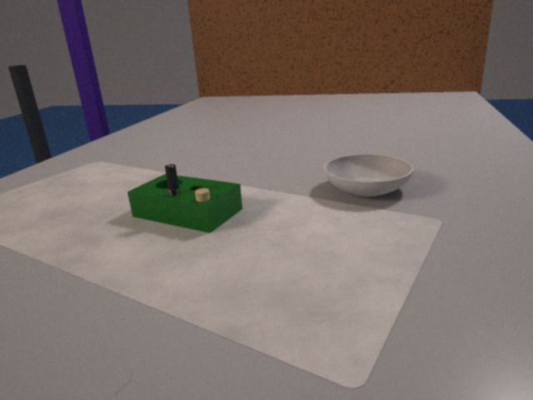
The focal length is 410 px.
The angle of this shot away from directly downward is 67°.
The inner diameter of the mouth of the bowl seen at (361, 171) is 102 mm.
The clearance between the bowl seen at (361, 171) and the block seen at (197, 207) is 106 mm.
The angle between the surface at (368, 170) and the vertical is 51°.
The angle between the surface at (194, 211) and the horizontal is 90°.
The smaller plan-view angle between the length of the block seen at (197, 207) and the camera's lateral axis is 28°.
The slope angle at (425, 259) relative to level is 4°.
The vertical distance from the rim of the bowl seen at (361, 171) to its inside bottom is 25 mm.
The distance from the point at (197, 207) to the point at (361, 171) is 238 mm.
